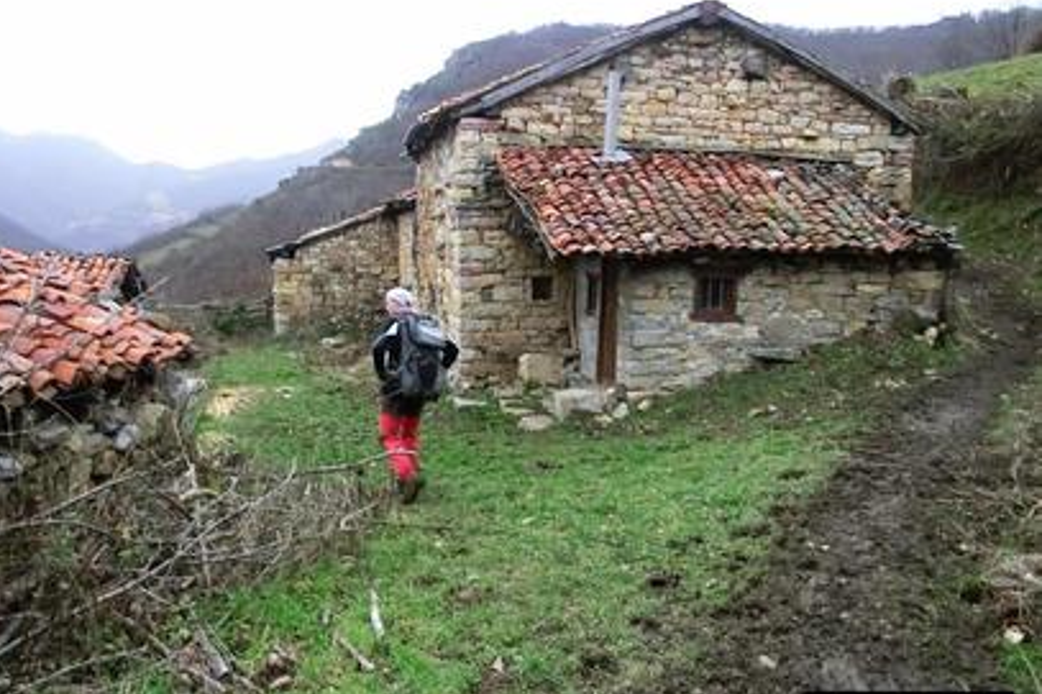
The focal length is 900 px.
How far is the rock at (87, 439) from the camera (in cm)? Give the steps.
Endpoints: (64, 440), (112, 440)
True size ~ 25.3 cm
Size in pixels = 112 - 64 = 48 px
Distance from the camera = focal length * true size / size in pixels = 900 * 25.3 / 48 = 474.4 cm
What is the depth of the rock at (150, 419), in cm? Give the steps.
Endpoints: (152, 402), (152, 439)
True size ~ 22.3 cm
Size in pixels = 439 - 402 = 37 px
Distance from the camera = focal length * true size / size in pixels = 900 * 22.3 / 37 = 542.4 cm
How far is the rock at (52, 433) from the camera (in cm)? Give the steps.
Endpoints: (30, 441), (69, 425)
True size ~ 20.7 cm
Size in pixels = sqrt((69 - 30)**2 + (441 - 425)**2) = 42 px
Distance from the camera = focal length * true size / size in pixels = 900 * 20.7 / 42 = 443.6 cm
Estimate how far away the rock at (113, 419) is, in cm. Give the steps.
Endpoints: (93, 419), (129, 419)
True size ~ 19.4 cm
Size in pixels = 129 - 93 = 36 px
Distance from the camera = focal length * true size / size in pixels = 900 * 19.4 / 36 = 485.0 cm
